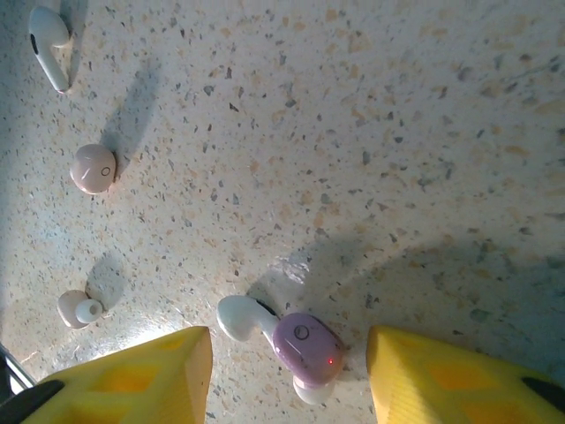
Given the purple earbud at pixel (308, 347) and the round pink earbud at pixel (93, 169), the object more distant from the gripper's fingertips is the round pink earbud.
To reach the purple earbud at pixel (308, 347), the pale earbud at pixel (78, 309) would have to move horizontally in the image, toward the right.
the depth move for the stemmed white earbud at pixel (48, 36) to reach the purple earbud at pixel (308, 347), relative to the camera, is closer
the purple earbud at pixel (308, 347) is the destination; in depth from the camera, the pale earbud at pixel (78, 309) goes closer
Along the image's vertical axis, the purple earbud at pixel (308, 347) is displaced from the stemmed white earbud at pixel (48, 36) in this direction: down.
